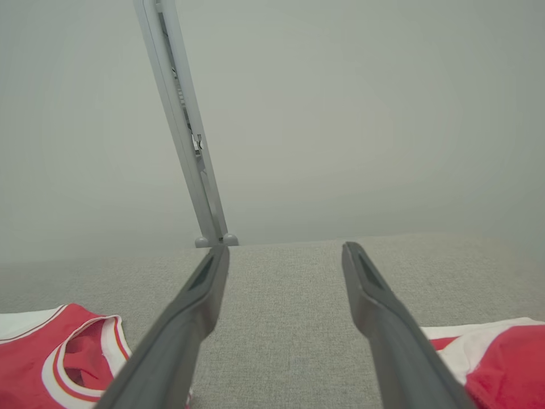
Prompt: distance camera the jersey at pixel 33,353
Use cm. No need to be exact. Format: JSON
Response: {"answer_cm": 25}

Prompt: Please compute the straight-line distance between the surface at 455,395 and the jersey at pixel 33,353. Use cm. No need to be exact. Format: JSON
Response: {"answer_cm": 35}

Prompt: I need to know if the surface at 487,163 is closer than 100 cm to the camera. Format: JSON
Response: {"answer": true}

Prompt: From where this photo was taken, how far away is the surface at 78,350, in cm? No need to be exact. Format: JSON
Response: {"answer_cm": 23}

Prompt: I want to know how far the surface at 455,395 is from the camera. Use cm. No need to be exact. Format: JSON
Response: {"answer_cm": 5}

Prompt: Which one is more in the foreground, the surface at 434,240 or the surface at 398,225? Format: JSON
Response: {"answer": "surface at 434,240"}

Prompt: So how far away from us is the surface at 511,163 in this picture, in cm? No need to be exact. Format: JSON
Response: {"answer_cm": 59}

